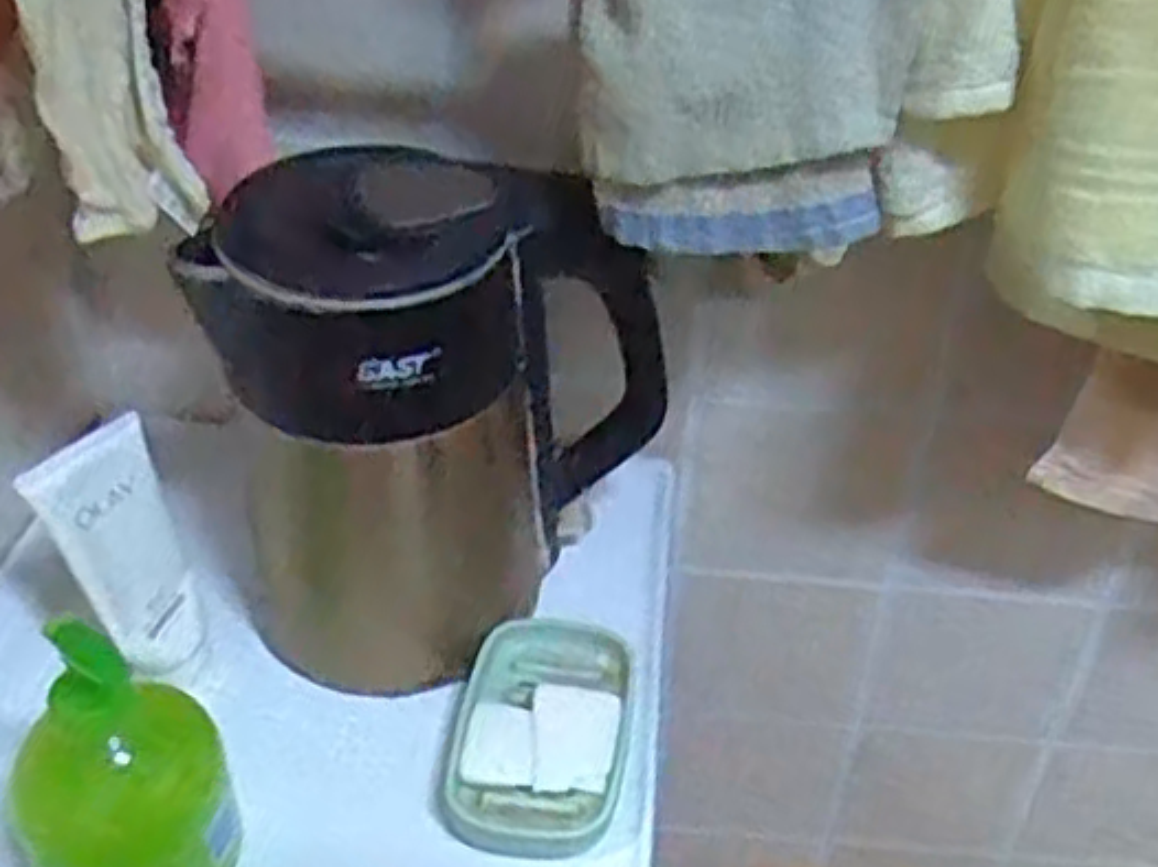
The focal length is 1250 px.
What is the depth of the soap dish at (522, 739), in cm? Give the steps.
Edge pixels: (533, 618), (533, 859)
Physical size: about 12.1 cm
Size in the image = 859 - 618 = 241 px
Distance = focal length * physical size / size in the image = 1250 * 12.1 / 241 = 62.8 cm
